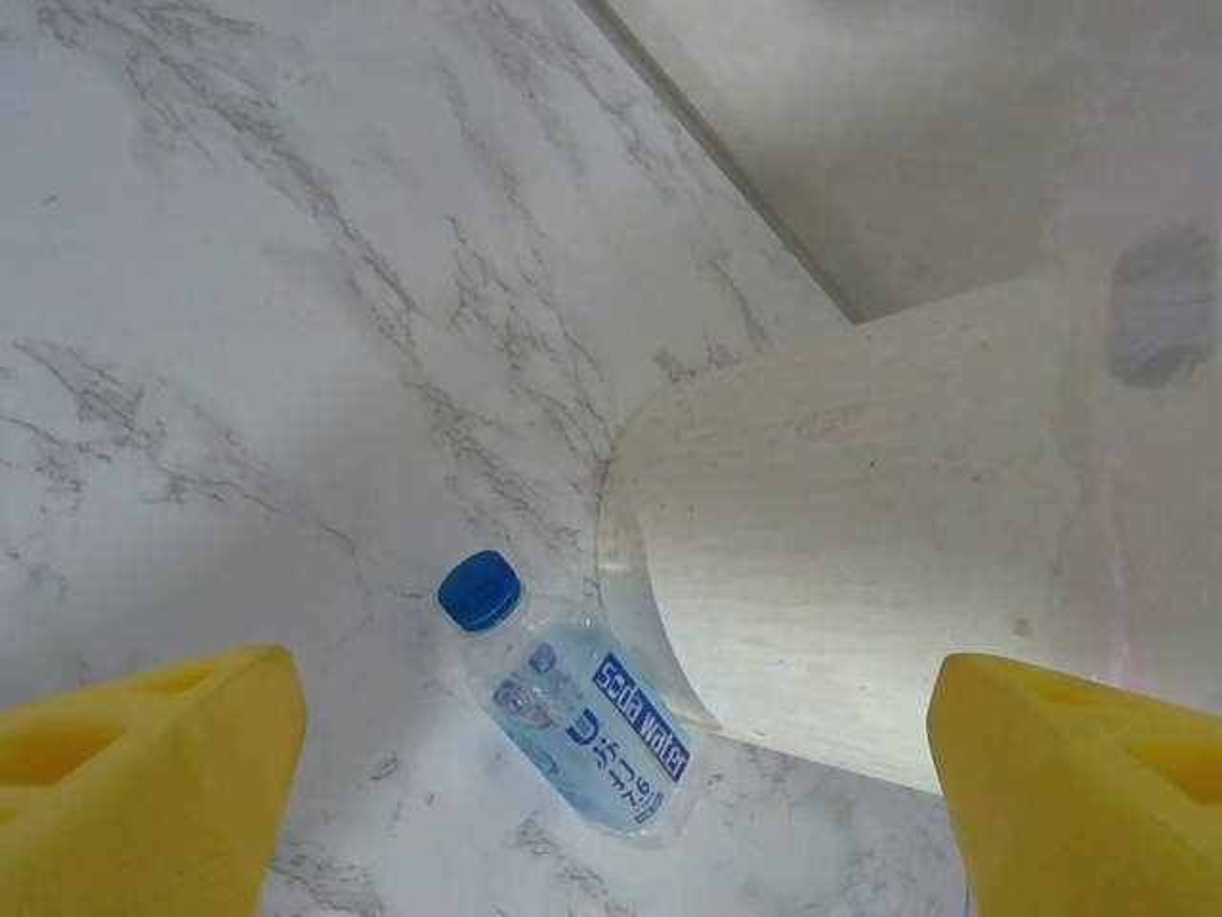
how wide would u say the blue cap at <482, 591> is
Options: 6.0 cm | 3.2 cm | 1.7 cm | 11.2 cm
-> 3.2 cm
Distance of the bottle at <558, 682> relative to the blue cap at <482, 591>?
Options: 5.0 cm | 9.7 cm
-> 5.0 cm
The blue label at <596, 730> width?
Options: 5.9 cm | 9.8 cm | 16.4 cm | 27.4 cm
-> 5.9 cm
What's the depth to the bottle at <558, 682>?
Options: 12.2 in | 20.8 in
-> 12.2 in
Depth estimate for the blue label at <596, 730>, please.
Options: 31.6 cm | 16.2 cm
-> 31.6 cm
